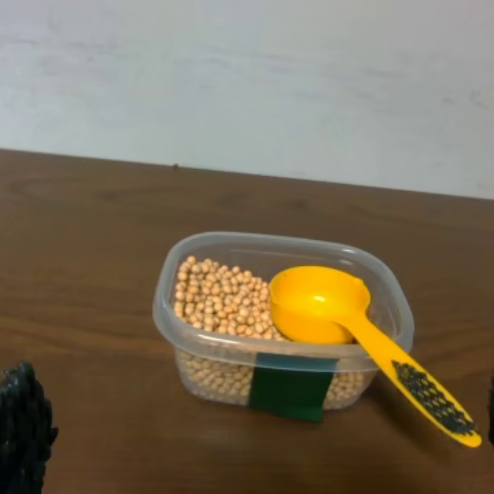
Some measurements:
**L/R offset to the yellow scoop located at [320, 297] from the tips in m? A rough figure will do.**
right 0.04

**Would the yellow scoop located at [320, 297] remain out ahead of the end effector after it moves 0.3 m forward? Write 1 for yes and 0 for no.**
0

